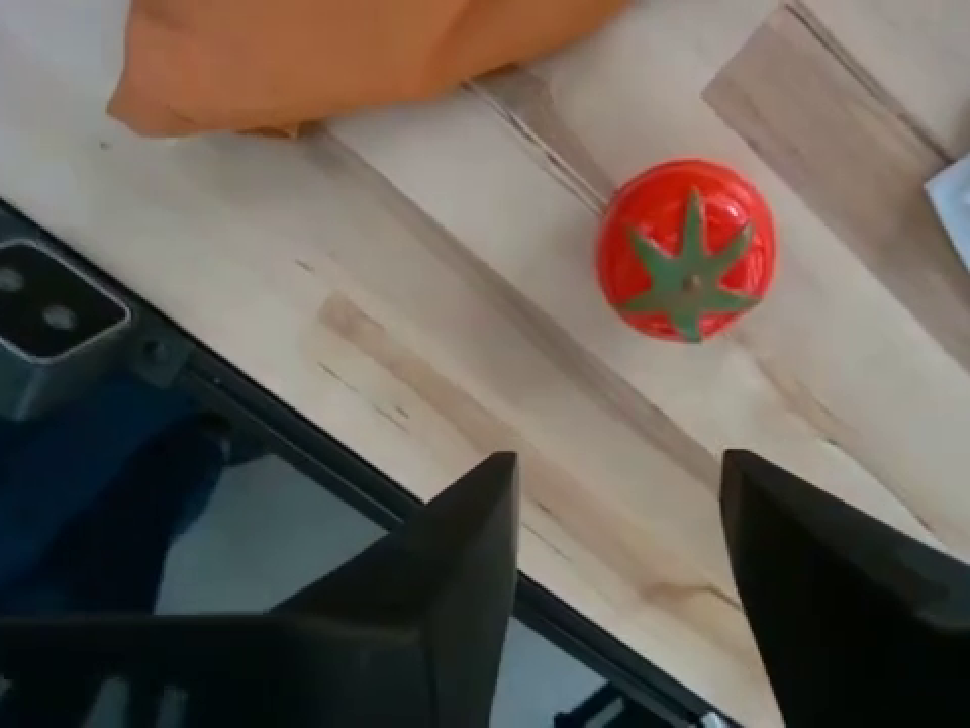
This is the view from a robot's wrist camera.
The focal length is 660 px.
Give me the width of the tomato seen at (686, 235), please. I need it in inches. 2.0 in.
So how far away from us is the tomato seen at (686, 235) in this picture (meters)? 0.179 m.
